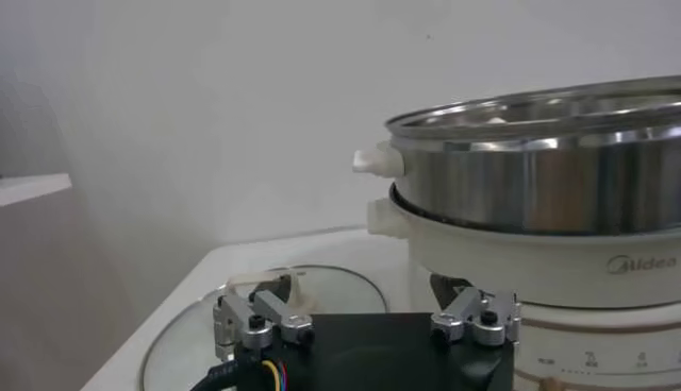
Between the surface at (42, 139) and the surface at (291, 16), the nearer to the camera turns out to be the surface at (291, 16).
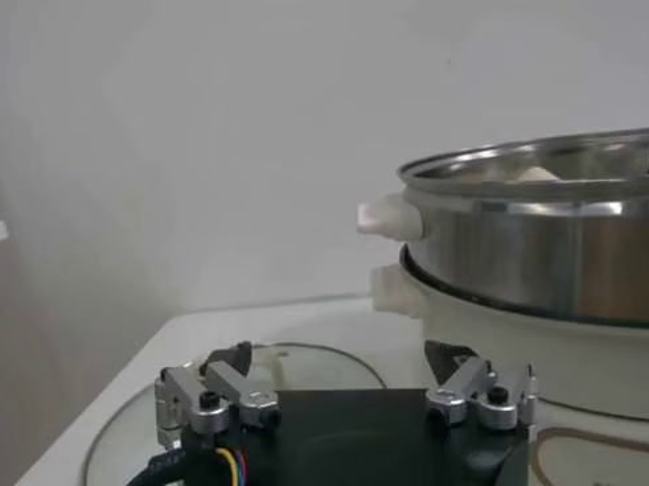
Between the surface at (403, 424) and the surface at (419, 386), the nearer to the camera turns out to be the surface at (403, 424).
